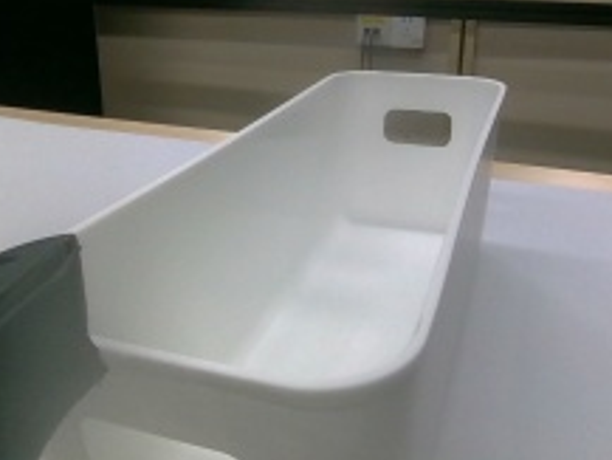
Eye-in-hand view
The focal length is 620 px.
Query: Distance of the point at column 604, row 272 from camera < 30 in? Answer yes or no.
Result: yes
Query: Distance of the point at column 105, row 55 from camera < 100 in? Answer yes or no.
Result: yes
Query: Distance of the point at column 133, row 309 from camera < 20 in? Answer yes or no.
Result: yes
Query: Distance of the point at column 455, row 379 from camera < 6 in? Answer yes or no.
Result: no
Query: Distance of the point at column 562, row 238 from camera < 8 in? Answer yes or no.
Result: no
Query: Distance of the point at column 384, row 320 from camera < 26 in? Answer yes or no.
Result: yes
